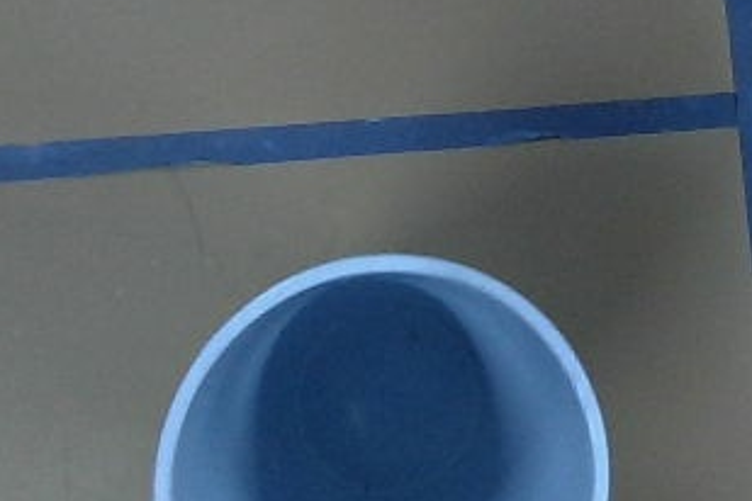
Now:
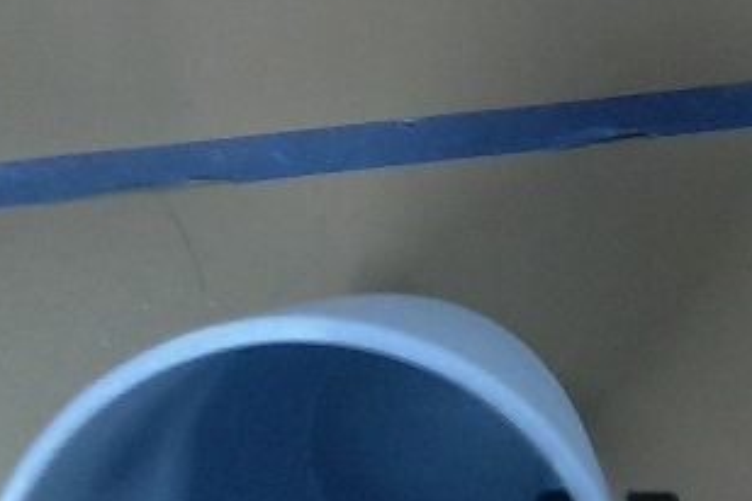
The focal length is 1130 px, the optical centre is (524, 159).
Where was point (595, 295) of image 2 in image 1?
[518, 264]
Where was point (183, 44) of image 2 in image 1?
[195, 54]
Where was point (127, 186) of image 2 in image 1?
[144, 165]
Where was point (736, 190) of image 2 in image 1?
[630, 184]
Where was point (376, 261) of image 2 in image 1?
[343, 231]
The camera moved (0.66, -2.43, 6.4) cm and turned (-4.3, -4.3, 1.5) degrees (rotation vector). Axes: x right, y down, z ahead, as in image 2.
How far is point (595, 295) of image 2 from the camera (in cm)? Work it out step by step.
Same point in image 1: (518, 264)
Lens distortion: small
Without the rotation = (518, 264) rotated by (4.3, 4.3, -1.5) degrees = (604, 178)
Parallax in y = 178 - 295 = -117 px
Pixels from centre = 178 - 159 = 19 px
Depth = (focal length · move down - pixels from centre · move ahead) / parallax = (1130 · (-2.43) - 19 · 6.4) / (-117) = (-2745.9 - 121.6) / (-117) = -2867.5 / (-117) = 24.5 cm
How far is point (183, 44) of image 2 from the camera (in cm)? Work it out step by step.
Same point in image 1: (195, 54)
Lens distortion: small
Without the rotation = (195, 54) rotated by (4.3, 4.3, -1.5) degrees = (279, -22)
Parallax in x = 279 - 183 = 96 px
Pixels from centre = 279 - 524 = -245 px
Depth = (focal length · move right - pixels from centre · move ahead) / parallax = (1130 · 0.66 - (-245) · 6.4) / 96 = (745.8 - (-1568)) / 96 = 2313.8 / 96 = 24.1 cm
